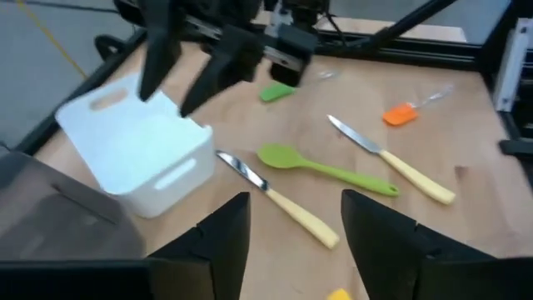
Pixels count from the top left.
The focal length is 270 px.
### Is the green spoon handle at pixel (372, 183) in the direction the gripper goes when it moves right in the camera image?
Yes.

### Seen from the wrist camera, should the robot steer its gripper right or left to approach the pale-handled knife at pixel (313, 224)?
Right.

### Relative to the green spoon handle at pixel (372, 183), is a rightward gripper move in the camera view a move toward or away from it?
Toward.

